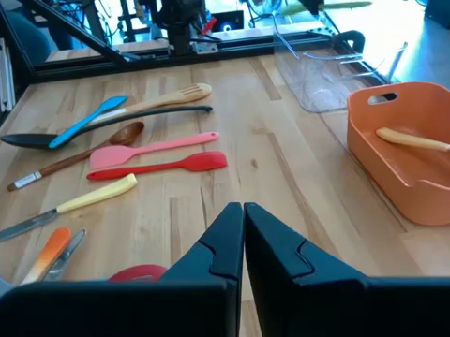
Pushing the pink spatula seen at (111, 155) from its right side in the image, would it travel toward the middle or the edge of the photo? the edge
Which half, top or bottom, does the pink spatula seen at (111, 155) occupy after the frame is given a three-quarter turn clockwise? bottom
